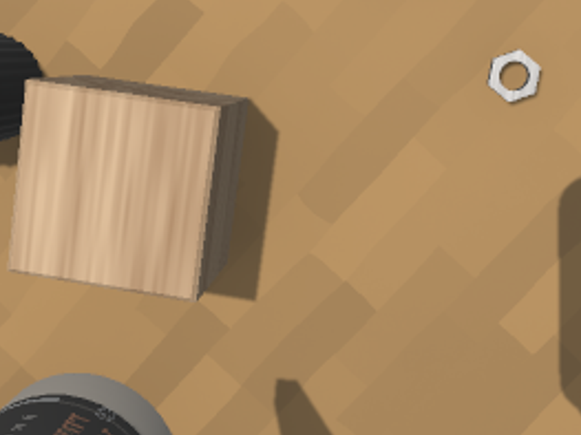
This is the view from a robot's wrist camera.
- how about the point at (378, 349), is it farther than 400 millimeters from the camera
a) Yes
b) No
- b
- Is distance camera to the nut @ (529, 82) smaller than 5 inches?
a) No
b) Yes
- a
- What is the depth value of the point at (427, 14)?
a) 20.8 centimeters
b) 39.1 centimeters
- a
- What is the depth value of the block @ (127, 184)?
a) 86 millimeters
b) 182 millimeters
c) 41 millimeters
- b
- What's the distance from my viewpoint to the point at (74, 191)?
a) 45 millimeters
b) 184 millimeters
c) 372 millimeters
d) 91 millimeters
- b
